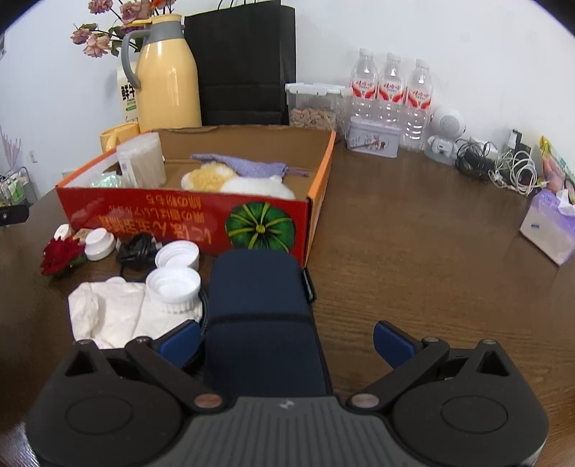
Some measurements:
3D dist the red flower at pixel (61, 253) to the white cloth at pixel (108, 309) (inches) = 5
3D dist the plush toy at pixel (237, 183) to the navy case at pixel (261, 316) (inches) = 7
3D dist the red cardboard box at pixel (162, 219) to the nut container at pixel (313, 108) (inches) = 15
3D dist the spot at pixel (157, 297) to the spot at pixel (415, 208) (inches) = 13
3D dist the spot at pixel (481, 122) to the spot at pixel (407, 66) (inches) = 9
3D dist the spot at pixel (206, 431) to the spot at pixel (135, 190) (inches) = 9
